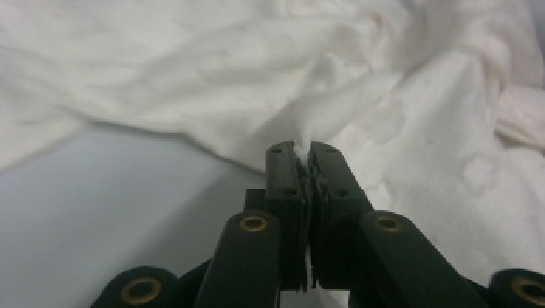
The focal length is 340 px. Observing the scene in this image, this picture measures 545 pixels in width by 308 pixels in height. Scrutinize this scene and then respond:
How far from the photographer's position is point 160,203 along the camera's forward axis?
0.418 ft

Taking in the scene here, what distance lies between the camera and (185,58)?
155 millimetres

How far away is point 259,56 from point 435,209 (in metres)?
0.103

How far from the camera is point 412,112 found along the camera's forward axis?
0.153m

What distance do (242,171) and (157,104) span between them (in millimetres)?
48

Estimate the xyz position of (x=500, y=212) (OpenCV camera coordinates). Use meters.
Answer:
(0.091, 0.023, 0.133)

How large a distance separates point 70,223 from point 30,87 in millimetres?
62

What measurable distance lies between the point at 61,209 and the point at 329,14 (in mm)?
154

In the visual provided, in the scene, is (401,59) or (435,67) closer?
(435,67)

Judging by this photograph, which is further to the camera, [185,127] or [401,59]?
[401,59]

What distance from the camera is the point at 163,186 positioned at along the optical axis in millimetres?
131

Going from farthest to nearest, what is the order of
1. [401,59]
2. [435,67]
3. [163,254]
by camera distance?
[401,59]
[435,67]
[163,254]

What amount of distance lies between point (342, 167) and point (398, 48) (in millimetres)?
131

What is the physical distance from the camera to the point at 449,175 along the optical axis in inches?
5.60

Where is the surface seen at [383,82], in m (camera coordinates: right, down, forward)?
(0.050, -0.032, 0.153)

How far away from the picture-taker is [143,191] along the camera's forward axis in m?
0.128

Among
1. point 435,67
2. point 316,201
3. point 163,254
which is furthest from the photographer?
point 435,67

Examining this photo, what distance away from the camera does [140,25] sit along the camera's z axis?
0.162 m

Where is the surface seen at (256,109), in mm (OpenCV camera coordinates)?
(-7, -20, 154)

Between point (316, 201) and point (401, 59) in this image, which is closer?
point (316, 201)

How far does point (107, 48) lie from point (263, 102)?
7.6 centimetres

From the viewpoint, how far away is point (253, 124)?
0.484 ft

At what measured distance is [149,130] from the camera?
0.465ft
